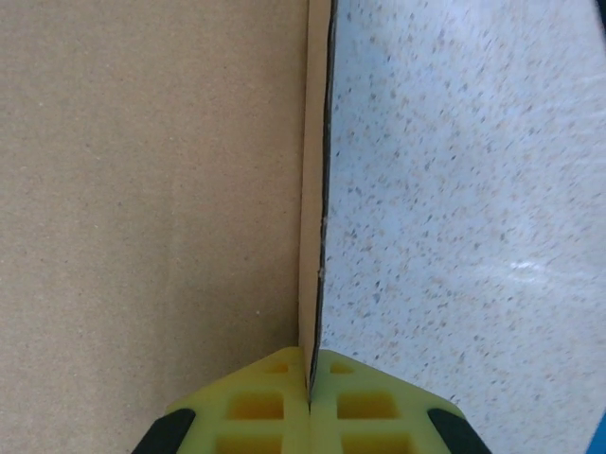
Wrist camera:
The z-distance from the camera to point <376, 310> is 0.19 m.
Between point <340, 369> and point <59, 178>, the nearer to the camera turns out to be point <340, 369>.
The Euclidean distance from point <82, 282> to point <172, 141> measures 0.06 m.
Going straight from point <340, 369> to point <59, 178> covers 0.10 m.
